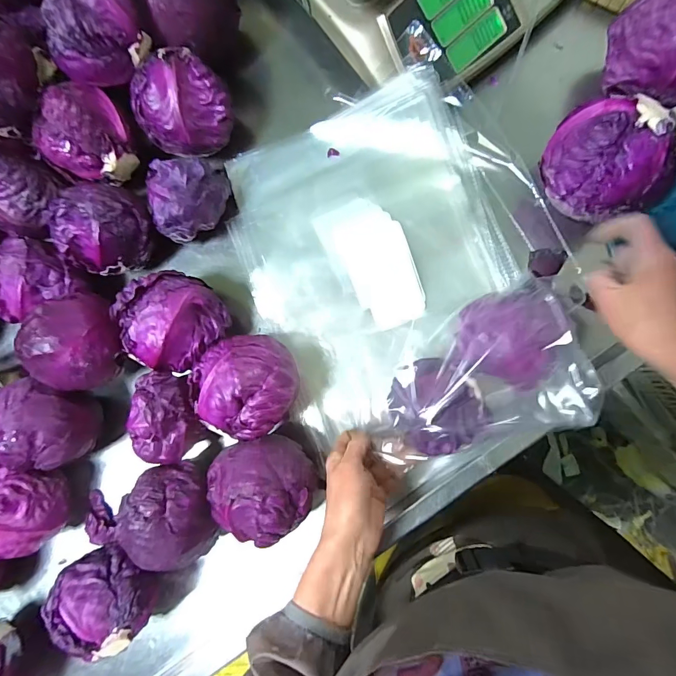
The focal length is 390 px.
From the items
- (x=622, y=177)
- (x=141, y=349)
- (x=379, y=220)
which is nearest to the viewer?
(x=622, y=177)

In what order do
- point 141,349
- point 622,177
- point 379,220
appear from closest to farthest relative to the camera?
1. point 622,177
2. point 141,349
3. point 379,220

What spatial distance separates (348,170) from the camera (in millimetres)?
468

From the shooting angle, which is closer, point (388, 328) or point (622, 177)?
point (622, 177)

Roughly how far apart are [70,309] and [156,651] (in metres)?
0.400

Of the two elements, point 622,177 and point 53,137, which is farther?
point 53,137

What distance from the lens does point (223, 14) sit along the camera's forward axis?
45.7 centimetres

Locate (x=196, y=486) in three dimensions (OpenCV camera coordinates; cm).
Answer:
(-14.4, 15.2, 40.1)

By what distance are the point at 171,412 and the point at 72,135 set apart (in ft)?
1.064

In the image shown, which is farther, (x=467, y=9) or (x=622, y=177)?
(x=467, y=9)

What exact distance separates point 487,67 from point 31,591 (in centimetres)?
84.9

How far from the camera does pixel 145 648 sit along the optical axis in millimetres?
453

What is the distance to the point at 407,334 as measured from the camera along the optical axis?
0.453 m

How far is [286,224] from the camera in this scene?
462mm

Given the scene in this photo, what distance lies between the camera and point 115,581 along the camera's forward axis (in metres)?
0.398

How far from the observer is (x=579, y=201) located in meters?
0.375

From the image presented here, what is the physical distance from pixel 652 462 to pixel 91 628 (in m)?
1.280

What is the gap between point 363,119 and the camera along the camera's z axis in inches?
18.23

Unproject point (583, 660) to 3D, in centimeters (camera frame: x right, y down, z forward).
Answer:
(11.4, 15.0, 18.2)

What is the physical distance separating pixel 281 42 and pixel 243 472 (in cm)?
57.8

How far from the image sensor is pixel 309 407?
0.458 meters

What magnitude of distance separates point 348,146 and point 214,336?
275 millimetres

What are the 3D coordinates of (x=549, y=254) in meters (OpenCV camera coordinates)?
(0.236, -0.093, 0.437)
